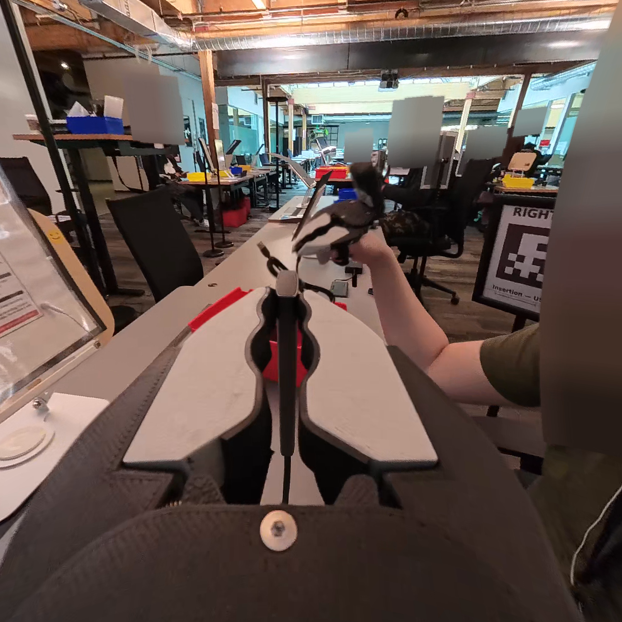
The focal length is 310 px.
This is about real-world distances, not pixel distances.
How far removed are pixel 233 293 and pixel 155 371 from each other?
0.700 metres

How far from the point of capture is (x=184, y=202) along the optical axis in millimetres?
4496

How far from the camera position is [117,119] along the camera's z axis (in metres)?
2.074

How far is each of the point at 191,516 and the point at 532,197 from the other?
976 mm

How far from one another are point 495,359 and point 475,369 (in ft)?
0.111

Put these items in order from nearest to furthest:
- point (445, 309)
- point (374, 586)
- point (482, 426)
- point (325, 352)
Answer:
1. point (374, 586)
2. point (325, 352)
3. point (482, 426)
4. point (445, 309)

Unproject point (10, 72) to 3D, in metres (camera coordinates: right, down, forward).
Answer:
(-4.075, -3.233, 3.951)

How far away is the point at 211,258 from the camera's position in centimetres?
355.1

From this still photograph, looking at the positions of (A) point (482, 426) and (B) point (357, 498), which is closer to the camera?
(B) point (357, 498)

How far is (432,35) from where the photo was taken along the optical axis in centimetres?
492.6

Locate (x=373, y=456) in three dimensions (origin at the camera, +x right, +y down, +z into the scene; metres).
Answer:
(0.013, 0.030, 0.065)

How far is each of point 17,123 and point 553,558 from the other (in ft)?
20.794

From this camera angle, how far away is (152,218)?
46.42 inches

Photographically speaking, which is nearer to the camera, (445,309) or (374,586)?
(374,586)

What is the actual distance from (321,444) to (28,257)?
21.25 inches

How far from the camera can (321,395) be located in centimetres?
7.8

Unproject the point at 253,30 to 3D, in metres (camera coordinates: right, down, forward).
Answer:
(-0.931, -4.422, 4.899)

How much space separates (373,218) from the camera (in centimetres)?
54.2

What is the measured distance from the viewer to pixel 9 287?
38.3 centimetres

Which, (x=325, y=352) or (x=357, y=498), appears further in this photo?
(x=325, y=352)

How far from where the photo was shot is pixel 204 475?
6.2 centimetres

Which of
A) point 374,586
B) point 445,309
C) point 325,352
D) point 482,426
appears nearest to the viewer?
point 374,586

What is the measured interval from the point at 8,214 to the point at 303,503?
55.9 cm
